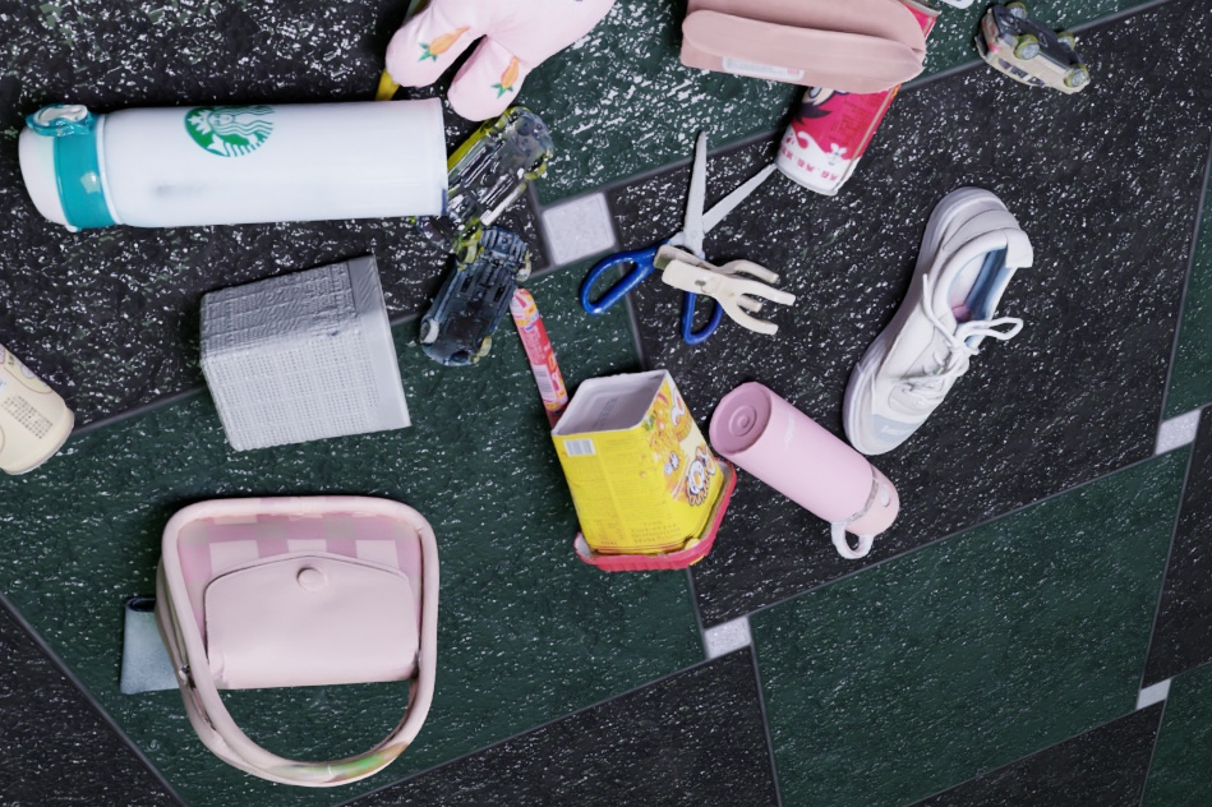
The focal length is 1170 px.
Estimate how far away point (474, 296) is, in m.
0.780
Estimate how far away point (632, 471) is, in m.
0.828
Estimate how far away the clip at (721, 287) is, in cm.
84.9
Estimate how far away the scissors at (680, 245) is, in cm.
84.0
